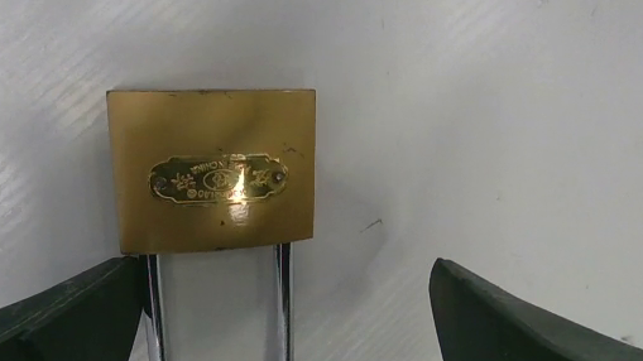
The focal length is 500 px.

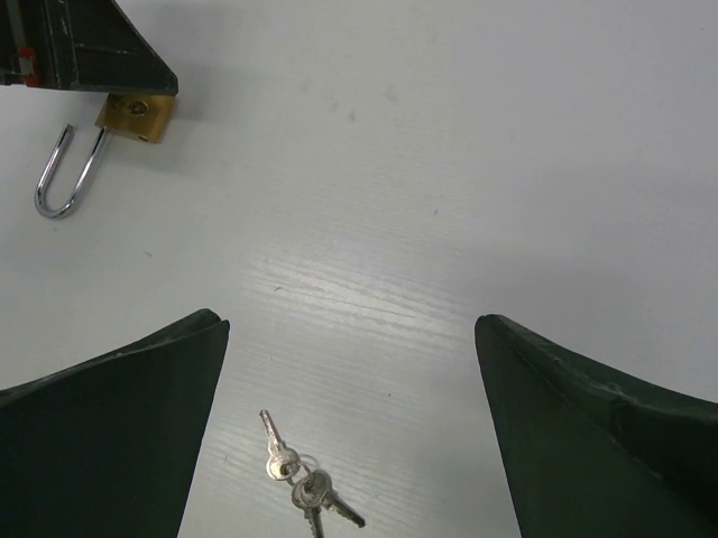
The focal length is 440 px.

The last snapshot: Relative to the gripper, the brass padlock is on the left.
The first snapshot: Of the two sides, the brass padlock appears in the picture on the left.
